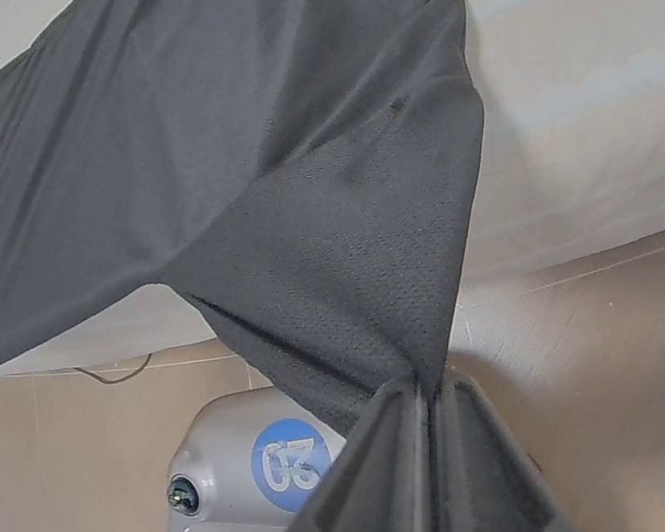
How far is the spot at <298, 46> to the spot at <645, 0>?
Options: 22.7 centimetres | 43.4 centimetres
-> 22.7 centimetres
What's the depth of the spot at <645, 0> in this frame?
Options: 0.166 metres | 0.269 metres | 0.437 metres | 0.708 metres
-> 0.166 metres
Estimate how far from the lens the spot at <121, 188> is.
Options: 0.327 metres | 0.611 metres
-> 0.327 metres
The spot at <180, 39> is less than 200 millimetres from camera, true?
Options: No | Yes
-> No
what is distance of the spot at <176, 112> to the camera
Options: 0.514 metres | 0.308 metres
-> 0.308 metres
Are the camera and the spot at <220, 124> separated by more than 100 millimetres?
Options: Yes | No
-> Yes
